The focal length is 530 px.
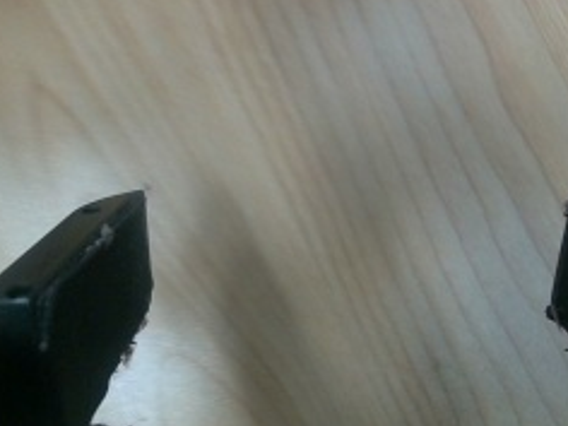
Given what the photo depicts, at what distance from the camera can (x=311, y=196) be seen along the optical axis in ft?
0.450

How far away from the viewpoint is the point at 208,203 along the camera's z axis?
0.135 meters

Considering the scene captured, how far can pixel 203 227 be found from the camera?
13.5 centimetres

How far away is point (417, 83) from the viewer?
0.462 feet

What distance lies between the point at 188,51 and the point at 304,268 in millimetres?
64

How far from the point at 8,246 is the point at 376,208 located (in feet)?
0.307

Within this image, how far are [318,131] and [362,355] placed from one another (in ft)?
0.196

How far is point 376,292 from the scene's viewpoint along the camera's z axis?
0.451 ft

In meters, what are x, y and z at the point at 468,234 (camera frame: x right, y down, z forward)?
(0.050, 0.006, 0.140)

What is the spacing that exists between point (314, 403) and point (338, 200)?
0.172 feet

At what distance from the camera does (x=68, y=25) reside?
0.442 ft

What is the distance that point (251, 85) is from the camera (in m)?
0.137

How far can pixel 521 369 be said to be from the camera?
0.139 meters

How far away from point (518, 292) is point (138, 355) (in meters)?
0.101

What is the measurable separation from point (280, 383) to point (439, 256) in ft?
0.175

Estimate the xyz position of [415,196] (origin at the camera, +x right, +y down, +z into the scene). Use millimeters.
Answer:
(35, -5, 139)

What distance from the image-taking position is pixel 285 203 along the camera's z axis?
0.448ft

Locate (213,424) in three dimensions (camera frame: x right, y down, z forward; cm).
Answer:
(-1.8, 5.3, 13.3)
